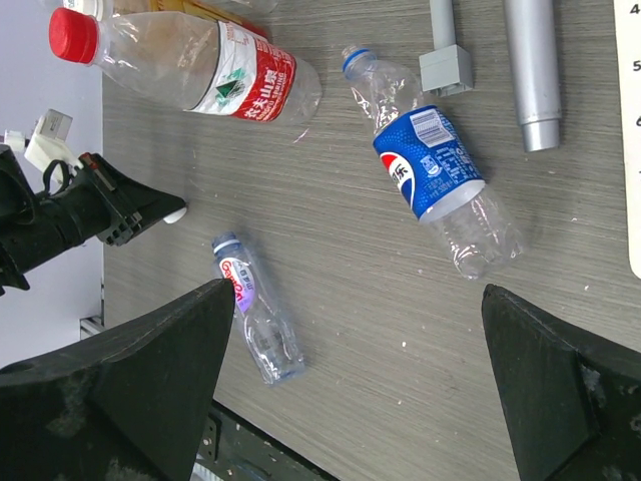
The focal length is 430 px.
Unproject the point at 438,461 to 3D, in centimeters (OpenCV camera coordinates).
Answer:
(11.4, 21.3, 40.5)

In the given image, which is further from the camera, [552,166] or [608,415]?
[552,166]

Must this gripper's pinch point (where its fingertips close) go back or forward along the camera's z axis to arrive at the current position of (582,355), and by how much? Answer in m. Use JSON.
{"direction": "back", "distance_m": 0.071}

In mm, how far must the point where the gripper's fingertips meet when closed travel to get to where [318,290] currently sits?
330

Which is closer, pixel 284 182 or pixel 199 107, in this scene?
pixel 199 107

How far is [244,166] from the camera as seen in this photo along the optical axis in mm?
529

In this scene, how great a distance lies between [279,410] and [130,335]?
1.575 ft

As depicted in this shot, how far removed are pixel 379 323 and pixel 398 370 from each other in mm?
50

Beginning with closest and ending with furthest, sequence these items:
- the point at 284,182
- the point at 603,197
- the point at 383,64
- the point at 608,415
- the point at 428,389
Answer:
1. the point at 608,415
2. the point at 603,197
3. the point at 383,64
4. the point at 428,389
5. the point at 284,182

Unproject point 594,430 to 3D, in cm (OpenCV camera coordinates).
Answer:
(4.8, 3.3, 7.1)

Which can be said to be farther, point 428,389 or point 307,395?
point 307,395

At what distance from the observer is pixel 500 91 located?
33.1cm

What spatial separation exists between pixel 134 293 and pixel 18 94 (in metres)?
0.35

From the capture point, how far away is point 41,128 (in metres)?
0.49

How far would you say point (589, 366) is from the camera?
0.07m

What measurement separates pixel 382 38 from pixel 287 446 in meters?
0.47

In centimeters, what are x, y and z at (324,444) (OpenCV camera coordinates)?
(0.5, 23.5, 50.0)

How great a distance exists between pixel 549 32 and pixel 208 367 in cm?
30.4

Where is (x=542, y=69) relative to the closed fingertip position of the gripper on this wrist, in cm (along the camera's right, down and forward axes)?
(14.2, -13.6, 13.7)

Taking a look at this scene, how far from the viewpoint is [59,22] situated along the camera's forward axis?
289mm

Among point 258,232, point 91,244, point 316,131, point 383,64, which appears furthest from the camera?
point 91,244

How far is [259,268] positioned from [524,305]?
417 mm

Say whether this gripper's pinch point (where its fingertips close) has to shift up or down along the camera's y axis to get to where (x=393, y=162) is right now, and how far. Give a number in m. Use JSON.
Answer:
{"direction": "up", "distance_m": 0.079}

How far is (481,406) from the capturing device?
1.218 ft

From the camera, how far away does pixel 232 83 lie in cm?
36.8

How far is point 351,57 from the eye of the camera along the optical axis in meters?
0.37

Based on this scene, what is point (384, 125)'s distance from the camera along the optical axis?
34.7cm
